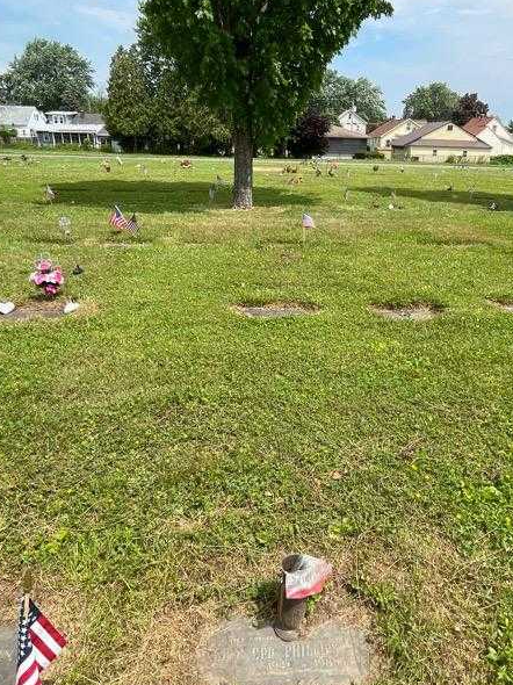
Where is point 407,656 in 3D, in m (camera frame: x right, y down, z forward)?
(0.70, 1.43, 2.38)

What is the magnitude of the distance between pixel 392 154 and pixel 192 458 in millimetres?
77739

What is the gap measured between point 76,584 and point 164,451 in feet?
3.94

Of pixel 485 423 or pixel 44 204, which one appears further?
pixel 44 204

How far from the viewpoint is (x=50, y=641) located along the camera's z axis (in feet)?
7.34

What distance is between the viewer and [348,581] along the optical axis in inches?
109

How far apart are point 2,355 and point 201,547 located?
11.4 ft

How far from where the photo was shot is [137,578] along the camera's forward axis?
2838 mm

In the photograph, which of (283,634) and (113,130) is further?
(113,130)

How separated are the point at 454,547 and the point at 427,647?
0.70 m

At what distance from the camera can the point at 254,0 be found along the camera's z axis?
12.3 meters

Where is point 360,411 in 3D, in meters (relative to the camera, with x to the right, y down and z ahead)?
(0.90, 0.58, 4.38)

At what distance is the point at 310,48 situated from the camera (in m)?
12.3

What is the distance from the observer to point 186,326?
20.5ft

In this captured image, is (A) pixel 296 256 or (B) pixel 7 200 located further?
(B) pixel 7 200

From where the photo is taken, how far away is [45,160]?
126ft

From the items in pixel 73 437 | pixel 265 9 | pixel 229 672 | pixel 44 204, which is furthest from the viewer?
pixel 44 204

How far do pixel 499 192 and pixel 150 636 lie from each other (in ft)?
85.8

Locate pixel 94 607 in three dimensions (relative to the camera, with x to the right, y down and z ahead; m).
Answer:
(-0.78, 1.30, 2.69)

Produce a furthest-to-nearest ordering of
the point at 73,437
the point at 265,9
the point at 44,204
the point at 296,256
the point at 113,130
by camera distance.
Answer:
1. the point at 113,130
2. the point at 44,204
3. the point at 265,9
4. the point at 296,256
5. the point at 73,437

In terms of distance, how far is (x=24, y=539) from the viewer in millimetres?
3138

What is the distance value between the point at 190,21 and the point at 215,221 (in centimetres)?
448

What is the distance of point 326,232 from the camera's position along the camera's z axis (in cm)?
1176
